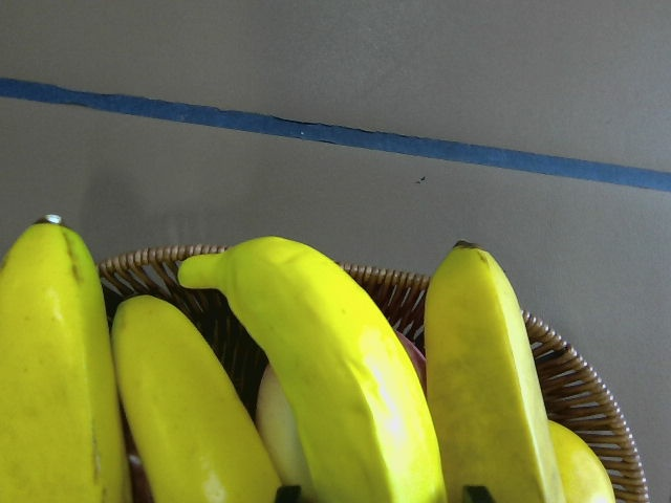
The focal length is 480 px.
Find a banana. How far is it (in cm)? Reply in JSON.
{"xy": [339, 358], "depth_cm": 14.0}
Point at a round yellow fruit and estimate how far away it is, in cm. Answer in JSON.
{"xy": [585, 481], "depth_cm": 18.2}
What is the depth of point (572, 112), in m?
0.26
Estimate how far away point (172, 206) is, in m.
0.25
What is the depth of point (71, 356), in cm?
16.7
